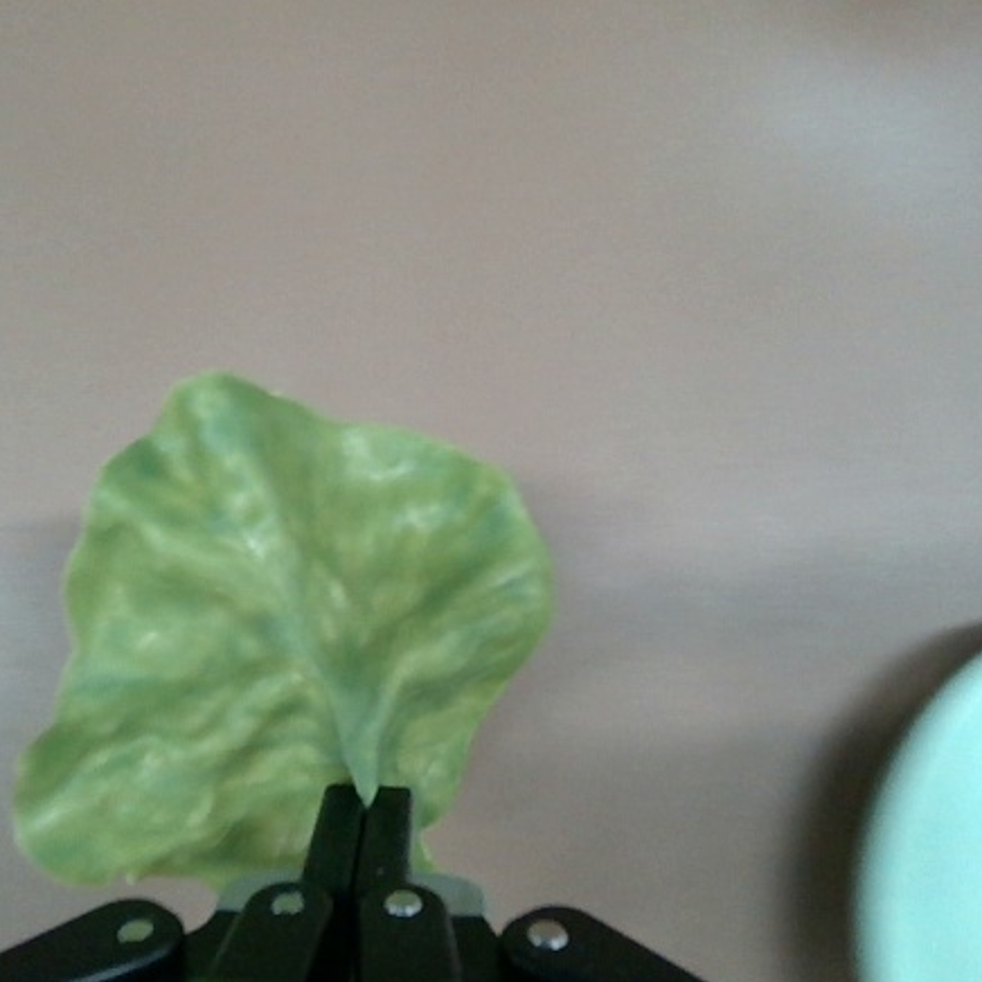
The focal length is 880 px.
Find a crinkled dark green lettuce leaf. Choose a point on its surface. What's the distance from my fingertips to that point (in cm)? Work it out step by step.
Where the fingertips would meet: pixel (366, 864), depth ≈ 16.4 cm
Crinkled dark green lettuce leaf: pixel (307, 597), depth ≈ 17.0 cm
Forward = object depth − fingertip depth = 17.0 − 16.4 = 0.6 cm
Right of the fingertips ≈ -1.2 cm
Down from the fingertips ≈ -5.0 cm
Total distance = √(forward² + right² + down²) = √(0.6² + (-1.2)² + (-5.0)²) = 5.2 cm
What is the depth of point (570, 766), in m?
0.263
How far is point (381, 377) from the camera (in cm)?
27.2
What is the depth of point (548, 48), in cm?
29.1
